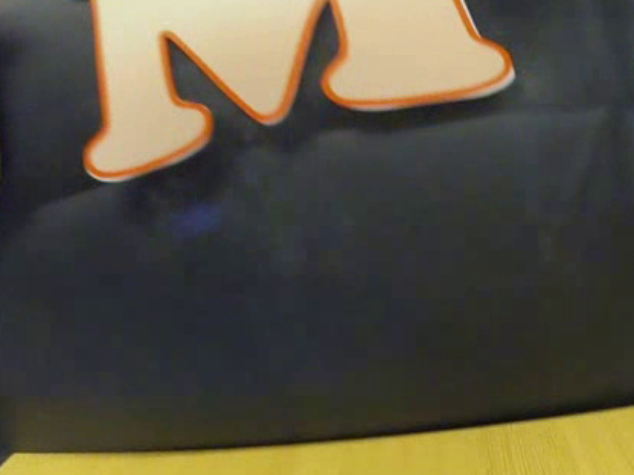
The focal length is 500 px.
the spot at pixel (288, 124) z distance from camera (cm): 39.7
the spot at pixel (112, 47)/the spot at pixel (95, 433) farther from lens: spot at pixel (95, 433)
the spot at pixel (60, 245) depth estimate (cm): 43.7
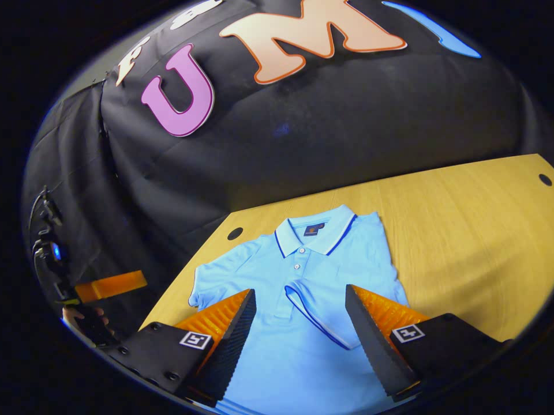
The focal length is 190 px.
the spot at pixel (238, 100) z distance from camera (cm): 36.2
the spot at pixel (345, 109)/the shirt at pixel (298, 289) farther from lens: spot at pixel (345, 109)
the spot at pixel (217, 176) depth estimate (cm): 53.7
